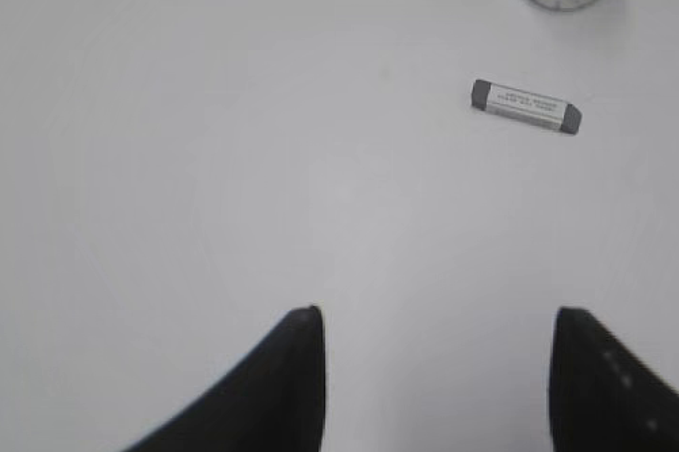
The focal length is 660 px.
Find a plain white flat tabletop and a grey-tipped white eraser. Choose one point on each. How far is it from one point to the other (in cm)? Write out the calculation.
Plain white flat tabletop: pixel (231, 119), depth ≈ 38.8 cm
Grey-tipped white eraser: pixel (525, 104), depth ≈ 38.5 cm
Difference in the image plane ≈ 17.1 cm
Depth difference = 38.8 - 38.5 = 0.3 cm
Total distance = sqrt(difference in the image plane^2 + depth difference^2) = sqrt(17.1^2 + 0.3^2) = 17.1 cm
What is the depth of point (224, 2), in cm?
41.9
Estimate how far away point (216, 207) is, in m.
0.37
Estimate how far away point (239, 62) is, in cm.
40.3
